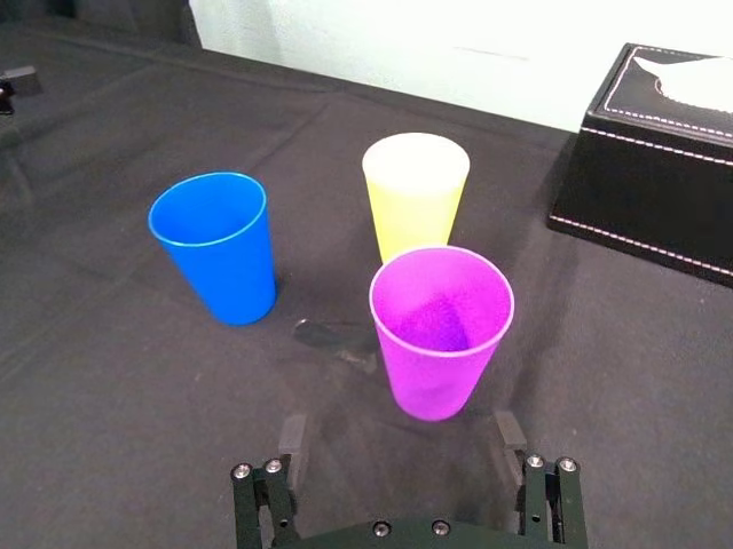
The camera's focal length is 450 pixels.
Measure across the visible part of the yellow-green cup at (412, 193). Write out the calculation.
Physical size ≈ 5.6 cm
Edges: (371, 202), (464, 183)
Size in the image = sqrt((464 - 371)^2 + (202 - 183)^2) = 95 px
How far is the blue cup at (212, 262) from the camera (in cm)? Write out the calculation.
Physical size ≈ 9.0 cm
Edges: (204, 173), (218, 318)
Size in the image = sqrt((218 - 204)^2 + (318 - 173)^2) = 146 px
Distance = focal length * physical size / size in the image = 450 * 9.0 / 146 = 27.7 cm
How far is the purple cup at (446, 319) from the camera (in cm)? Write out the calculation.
Physical size ≈ 8.1 cm
Edges: (427, 247), (467, 400)
Size in the image = sqrt((467 - 427)^2 + (400 - 247)^2) = 158 px
Distance = focal length * physical size / size in the image = 450 * 8.1 / 158 = 23.1 cm
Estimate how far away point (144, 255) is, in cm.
34.2
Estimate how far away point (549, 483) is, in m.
0.146
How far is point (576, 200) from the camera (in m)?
0.319
